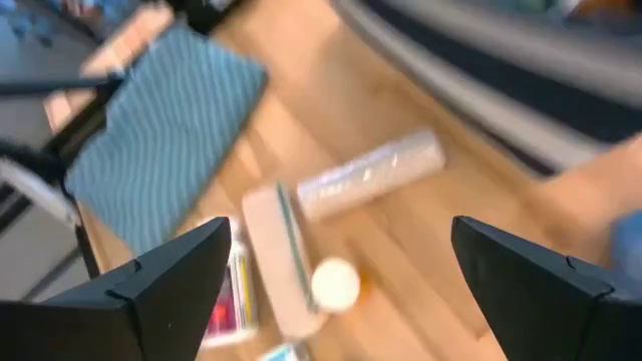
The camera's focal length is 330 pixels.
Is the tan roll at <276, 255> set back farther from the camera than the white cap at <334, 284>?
Yes.
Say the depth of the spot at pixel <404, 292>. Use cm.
Roughly 33.5 centimetres.
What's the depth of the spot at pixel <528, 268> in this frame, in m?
Roughly 0.077 metres.
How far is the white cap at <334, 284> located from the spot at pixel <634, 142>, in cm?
Roughly 30.9 centimetres.
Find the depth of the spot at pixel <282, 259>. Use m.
Roughly 0.345 metres.
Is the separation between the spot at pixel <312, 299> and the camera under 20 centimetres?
No.
